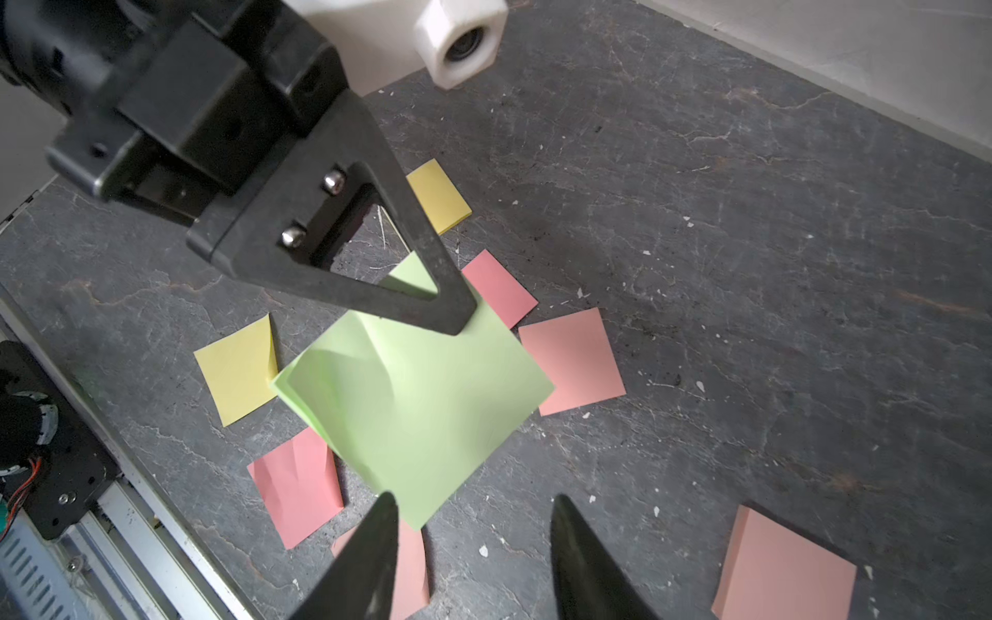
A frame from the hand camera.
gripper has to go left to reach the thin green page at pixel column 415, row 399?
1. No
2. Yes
2
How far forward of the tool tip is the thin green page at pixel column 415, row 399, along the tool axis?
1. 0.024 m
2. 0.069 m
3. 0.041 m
3
